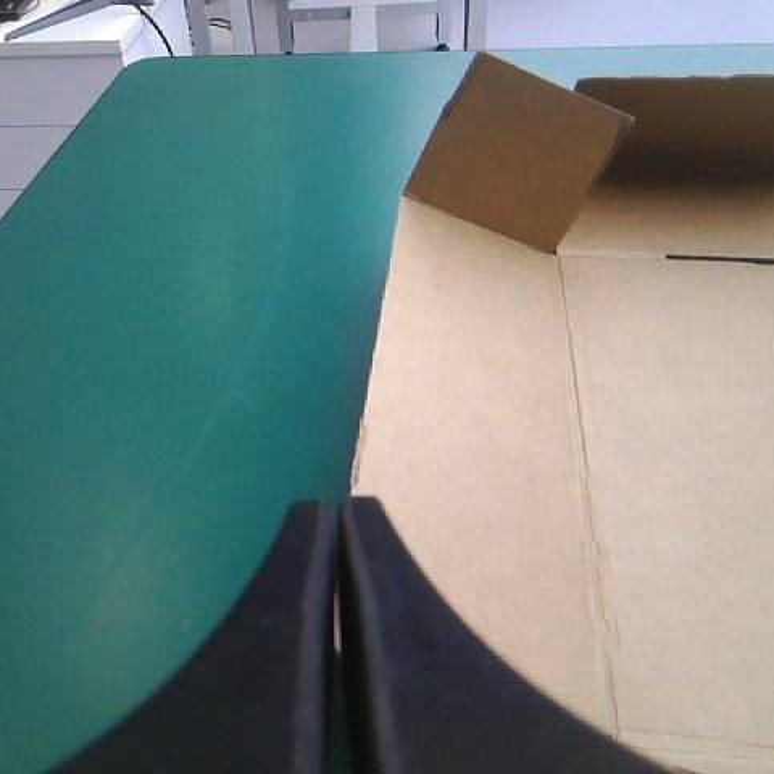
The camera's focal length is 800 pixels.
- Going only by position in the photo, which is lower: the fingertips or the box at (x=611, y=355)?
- In the photo, the fingertips appear lower than the box at (x=611, y=355).
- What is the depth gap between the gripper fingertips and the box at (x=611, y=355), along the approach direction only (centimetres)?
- About 27.9 centimetres along the axis.
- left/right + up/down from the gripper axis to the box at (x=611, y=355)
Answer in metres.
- You'd move 0.147 metres right and 0.077 metres down.
